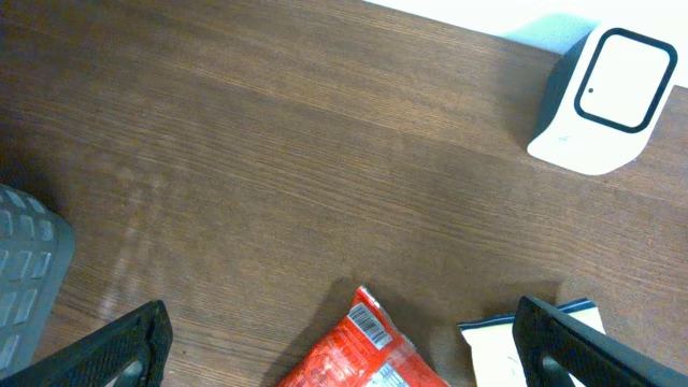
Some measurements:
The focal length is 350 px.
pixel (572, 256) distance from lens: 0.370 m
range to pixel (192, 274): 0.347 m
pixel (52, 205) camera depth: 0.353 m
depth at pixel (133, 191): 0.360 m
